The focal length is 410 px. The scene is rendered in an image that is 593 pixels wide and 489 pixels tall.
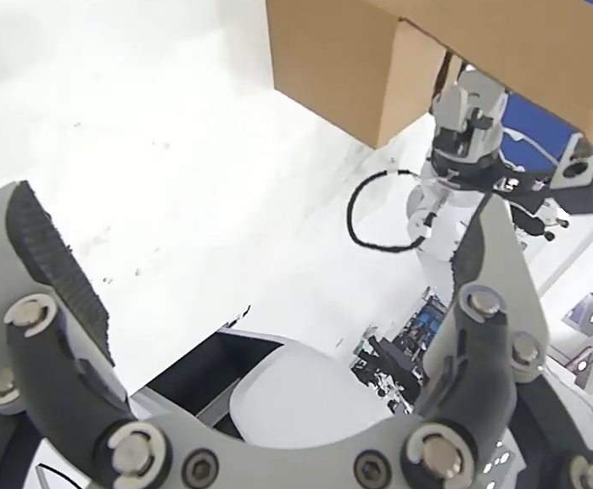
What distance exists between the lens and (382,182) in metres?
0.505

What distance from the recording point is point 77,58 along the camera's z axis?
0.147m

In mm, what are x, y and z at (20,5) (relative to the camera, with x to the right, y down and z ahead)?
(-93, -80, 122)

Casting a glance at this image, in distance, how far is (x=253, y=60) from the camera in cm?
21.9

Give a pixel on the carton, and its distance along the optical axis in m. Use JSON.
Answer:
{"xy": [334, 26], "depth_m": 0.183}

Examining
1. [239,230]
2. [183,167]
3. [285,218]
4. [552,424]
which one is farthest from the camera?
[285,218]

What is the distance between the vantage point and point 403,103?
0.716 feet

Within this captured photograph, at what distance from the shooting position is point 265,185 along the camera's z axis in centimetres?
31.3

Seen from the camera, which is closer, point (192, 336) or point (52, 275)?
point (52, 275)

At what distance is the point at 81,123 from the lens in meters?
0.167

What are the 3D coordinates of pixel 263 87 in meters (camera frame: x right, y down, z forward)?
(-0.020, -0.096, 0.241)

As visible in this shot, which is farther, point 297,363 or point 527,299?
point 297,363

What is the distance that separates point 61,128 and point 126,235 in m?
0.083

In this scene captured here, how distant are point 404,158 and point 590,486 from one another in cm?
47.9

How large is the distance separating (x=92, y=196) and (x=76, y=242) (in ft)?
0.092

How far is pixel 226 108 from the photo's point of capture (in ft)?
0.749

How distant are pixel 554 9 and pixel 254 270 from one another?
0.990 ft

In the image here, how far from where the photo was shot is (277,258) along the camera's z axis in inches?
16.23
